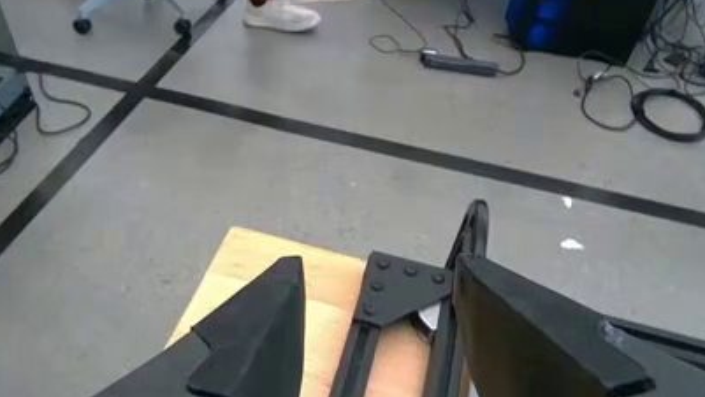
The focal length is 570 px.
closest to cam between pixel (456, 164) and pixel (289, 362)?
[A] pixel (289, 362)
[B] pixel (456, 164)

[A]

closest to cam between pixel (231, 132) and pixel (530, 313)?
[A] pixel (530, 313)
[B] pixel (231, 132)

[A]

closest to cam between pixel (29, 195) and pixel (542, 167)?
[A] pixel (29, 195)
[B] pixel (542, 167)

[A]

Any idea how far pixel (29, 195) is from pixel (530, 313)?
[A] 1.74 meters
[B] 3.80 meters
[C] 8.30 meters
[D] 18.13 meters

[A]

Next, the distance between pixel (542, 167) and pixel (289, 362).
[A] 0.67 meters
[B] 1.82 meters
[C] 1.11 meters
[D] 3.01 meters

[B]

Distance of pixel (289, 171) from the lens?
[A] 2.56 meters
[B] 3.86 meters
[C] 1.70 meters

[C]

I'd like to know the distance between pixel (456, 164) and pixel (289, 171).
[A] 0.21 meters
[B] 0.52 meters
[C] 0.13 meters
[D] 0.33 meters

[B]

